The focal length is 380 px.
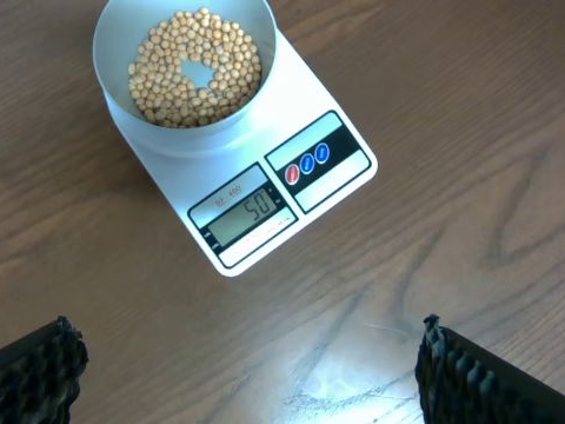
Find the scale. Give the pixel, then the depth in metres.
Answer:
(332,105), 0.307 metres

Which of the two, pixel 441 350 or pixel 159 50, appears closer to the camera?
pixel 441 350

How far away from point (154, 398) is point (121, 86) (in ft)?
0.757

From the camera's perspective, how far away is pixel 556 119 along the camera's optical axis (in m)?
0.339

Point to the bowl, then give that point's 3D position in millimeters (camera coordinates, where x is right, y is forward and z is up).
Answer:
[183,140], at (-67, 252, 48)

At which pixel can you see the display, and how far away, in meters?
(253, 209), 0.293 meters

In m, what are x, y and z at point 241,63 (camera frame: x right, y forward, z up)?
(-0.030, 0.276, 0.108)

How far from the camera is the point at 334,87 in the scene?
0.331 metres

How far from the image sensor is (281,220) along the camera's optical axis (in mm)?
296

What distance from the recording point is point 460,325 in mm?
307

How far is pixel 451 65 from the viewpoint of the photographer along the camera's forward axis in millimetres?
341

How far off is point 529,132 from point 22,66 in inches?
17.31

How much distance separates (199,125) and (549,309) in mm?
304

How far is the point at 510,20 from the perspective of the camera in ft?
1.151

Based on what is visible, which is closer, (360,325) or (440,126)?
(360,325)

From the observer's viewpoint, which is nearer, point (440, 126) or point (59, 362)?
point (59, 362)

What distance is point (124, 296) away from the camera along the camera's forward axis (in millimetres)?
294

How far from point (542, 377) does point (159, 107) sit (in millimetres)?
351

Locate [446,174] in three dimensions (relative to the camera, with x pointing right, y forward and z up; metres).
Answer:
(0.135, 0.326, 0.031)

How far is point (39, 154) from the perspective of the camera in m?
0.306
